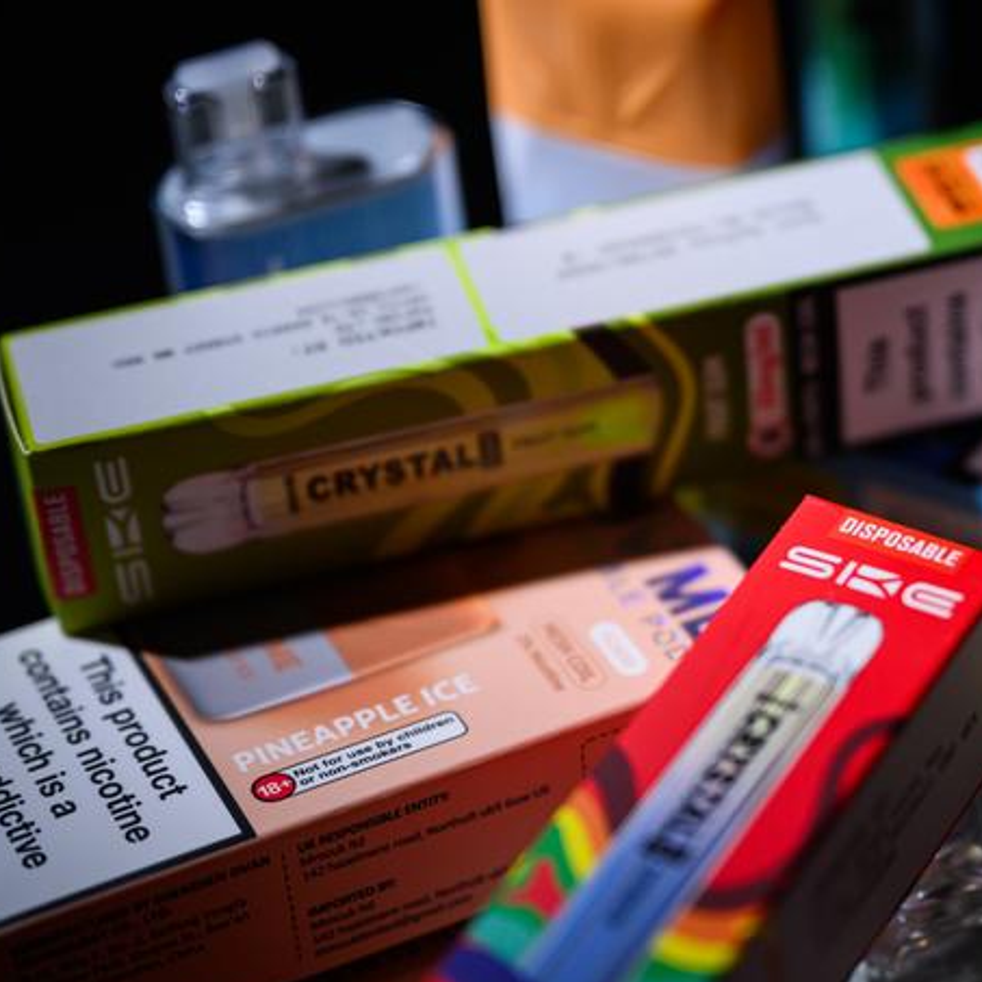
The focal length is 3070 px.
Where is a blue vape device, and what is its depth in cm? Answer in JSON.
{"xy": [291, 174], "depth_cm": 37.2}
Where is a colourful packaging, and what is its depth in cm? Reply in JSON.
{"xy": [582, 354], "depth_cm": 33.2}
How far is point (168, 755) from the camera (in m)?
0.312
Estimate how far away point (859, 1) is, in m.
0.392
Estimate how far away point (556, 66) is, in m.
0.391
